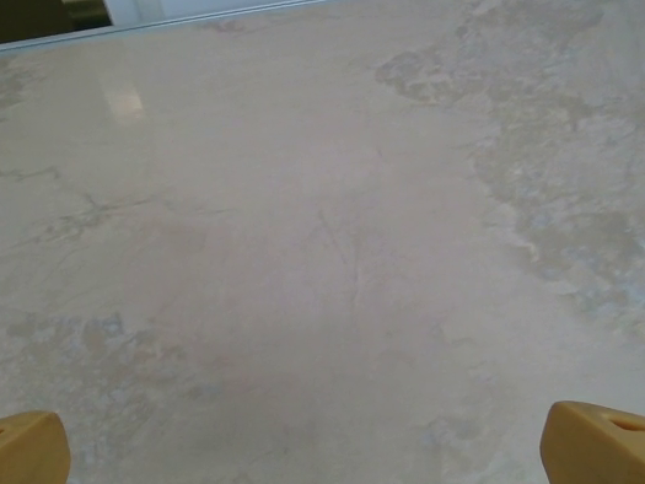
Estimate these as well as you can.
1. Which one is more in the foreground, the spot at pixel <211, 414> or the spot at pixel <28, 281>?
the spot at pixel <211, 414>
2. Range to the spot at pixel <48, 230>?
33.7 cm
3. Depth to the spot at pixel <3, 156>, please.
38.6 cm
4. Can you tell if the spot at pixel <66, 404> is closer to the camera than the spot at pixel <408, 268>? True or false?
true
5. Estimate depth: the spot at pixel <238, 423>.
25.3 cm
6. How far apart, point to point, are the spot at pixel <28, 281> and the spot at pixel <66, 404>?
9.8 cm
